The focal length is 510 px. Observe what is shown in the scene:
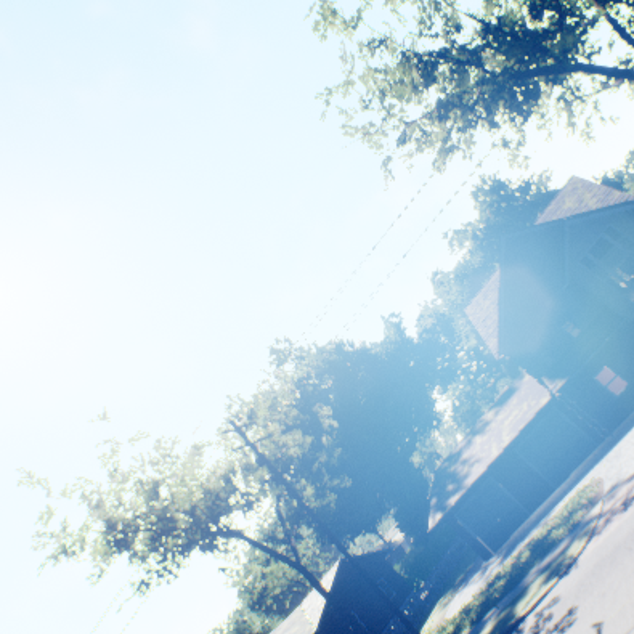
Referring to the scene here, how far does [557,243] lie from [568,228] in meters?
1.45

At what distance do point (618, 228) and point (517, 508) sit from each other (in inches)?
639

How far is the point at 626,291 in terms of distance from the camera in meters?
33.0

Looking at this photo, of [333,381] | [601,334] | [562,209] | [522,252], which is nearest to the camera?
[601,334]

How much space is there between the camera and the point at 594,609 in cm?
1094

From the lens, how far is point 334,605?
28032mm

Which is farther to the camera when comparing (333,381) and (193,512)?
(333,381)

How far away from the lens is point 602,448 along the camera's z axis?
78.7 ft

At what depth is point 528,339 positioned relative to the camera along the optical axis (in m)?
27.4

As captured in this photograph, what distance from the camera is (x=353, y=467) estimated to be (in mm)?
59110

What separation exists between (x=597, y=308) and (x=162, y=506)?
26.3 m

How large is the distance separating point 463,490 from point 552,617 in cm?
1575

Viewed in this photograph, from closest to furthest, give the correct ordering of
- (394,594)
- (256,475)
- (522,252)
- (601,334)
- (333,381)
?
(601,334) → (522,252) → (256,475) → (394,594) → (333,381)

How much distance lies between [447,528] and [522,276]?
32.2 m

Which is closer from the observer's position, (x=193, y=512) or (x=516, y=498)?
(x=516, y=498)

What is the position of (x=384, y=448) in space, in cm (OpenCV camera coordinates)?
(819, 1517, 5893)

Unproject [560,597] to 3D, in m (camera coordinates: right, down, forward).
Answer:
(6.75, 7.72, 13.39)

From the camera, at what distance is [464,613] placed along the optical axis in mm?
22799

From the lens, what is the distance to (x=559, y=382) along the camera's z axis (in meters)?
25.6

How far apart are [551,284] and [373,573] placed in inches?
1091

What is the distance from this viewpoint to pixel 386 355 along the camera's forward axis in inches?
2380

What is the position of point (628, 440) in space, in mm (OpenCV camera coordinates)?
(13471, 5344, 20475)

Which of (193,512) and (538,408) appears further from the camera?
(193,512)
